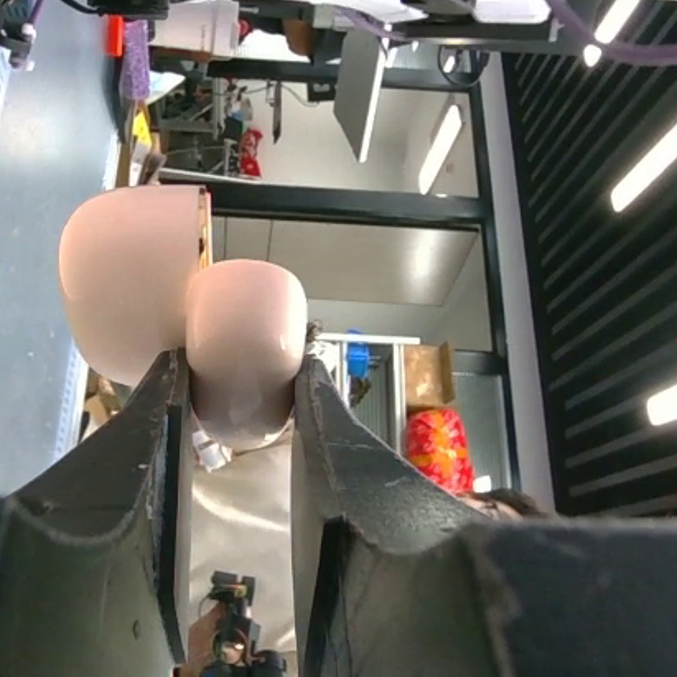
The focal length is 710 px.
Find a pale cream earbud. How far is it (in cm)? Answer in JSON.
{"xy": [246, 302], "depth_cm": 12.4}
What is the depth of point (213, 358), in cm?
12.5
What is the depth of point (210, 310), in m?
0.124
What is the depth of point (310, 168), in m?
5.379
